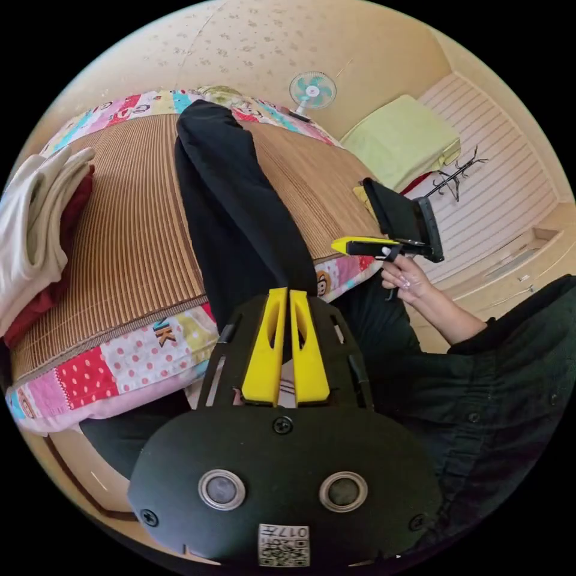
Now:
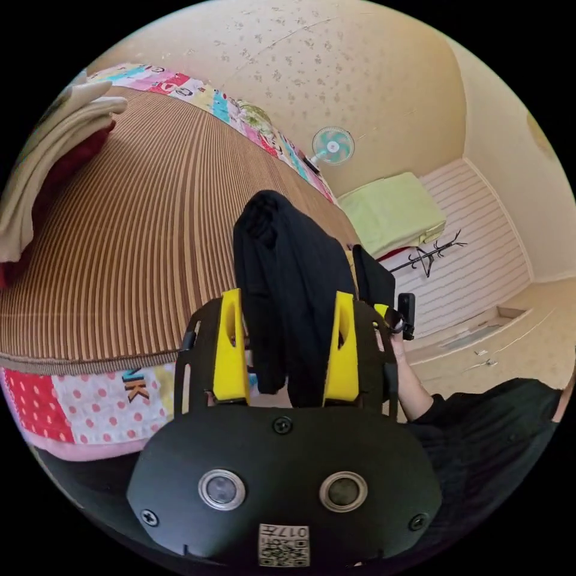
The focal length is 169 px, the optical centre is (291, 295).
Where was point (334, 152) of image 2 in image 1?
[316, 96]
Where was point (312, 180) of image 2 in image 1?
[304, 129]
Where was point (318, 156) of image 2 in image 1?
[302, 105]
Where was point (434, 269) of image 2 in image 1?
[462, 191]
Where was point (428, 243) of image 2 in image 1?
[449, 165]
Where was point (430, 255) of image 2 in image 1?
[454, 177]
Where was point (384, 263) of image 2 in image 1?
[409, 194]
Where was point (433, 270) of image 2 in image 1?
[462, 193]
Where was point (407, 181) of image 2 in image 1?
[407, 104]
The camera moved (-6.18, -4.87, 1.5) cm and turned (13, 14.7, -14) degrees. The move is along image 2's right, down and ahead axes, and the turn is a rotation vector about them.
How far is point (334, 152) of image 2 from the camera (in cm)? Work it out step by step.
Same point in image 1: (316, 96)
Lens distortion: too large to triangulate
Depth ≈ 98.6 cm
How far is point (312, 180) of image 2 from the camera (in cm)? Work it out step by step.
Same point in image 1: (304, 129)
Lens distortion: too large to triangulate
Depth ≈ 94.4 cm
